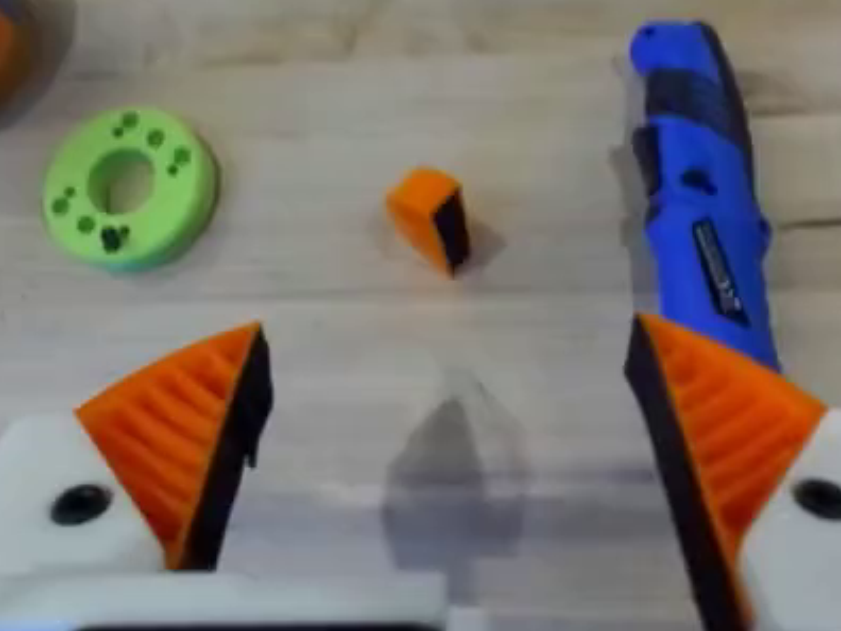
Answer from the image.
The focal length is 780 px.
Query: How broad is the lime-green disc at column 128, row 243? Report lengths in cm.
Result: Somewhere near 9.0 centimeters.
Query: How far away from the viewer does the lime-green disc at column 128, row 243 sit? Report lengths in cm.
Result: Its depth is about 40.1 centimeters.
